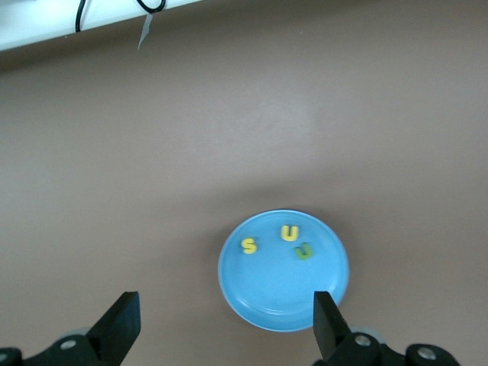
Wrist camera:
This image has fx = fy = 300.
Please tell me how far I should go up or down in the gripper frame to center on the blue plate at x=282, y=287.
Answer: The gripper should go 12.6 centimetres down.
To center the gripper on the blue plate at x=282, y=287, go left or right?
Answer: My answer: right.
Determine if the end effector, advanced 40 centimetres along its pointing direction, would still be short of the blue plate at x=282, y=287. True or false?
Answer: False.
